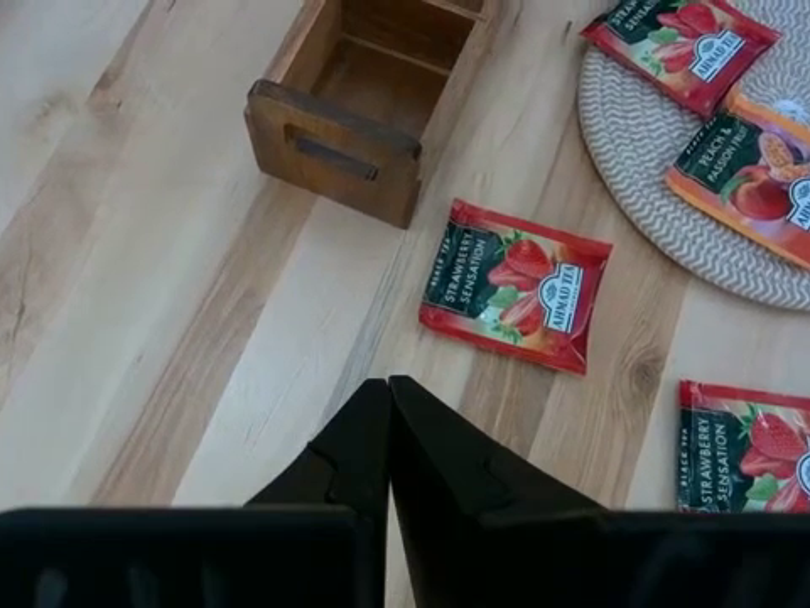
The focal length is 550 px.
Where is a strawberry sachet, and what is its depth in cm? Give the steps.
Position in the image: (518, 271)
Endpoints: (433, 262), (590, 309)
Apparent size = √((590 - 433)² + (309 - 262)²) = 164 px
Physical size ≈ 7.2 cm
Distance from the camera = focal length × physical size / apparent size = 550 × 7.2 / 164 = 24.1 cm
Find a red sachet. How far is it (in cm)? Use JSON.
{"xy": [766, 445], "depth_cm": 22.8}
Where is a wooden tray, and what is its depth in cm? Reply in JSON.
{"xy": [380, 86], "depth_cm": 27.2}
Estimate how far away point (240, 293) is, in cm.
25.1
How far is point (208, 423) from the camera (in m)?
0.237
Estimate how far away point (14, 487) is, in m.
0.230
